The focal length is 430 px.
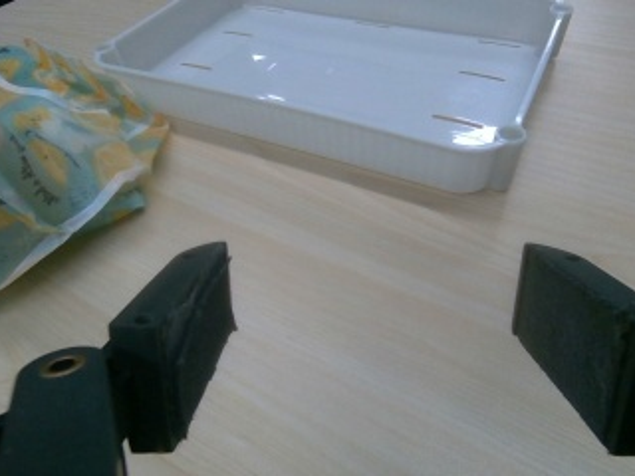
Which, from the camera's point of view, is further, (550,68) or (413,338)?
(550,68)

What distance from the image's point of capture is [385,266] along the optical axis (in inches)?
9.02

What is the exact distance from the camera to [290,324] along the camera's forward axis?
0.214 m

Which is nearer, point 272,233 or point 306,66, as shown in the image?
point 272,233

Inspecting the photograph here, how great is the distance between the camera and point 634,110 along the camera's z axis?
0.291 m

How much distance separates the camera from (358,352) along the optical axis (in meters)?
0.201

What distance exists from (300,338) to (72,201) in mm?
149

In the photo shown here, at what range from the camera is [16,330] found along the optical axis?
230 millimetres

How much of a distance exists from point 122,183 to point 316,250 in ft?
0.402

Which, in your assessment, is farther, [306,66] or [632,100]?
[306,66]

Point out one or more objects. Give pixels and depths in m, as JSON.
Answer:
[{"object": "white tray", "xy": [340, 82], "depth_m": 0.346}, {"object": "bag", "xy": [0, 149], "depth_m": 0.219}]

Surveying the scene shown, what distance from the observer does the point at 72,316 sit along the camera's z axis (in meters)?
0.231

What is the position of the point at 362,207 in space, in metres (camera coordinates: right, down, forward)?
(0.027, -0.018, 0.259)

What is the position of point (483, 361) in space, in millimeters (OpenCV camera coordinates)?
(74, 56, 191)

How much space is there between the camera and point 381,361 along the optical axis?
196 mm

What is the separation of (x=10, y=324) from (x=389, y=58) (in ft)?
1.069

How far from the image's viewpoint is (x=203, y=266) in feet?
0.282

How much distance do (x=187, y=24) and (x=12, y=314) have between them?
30.1 cm
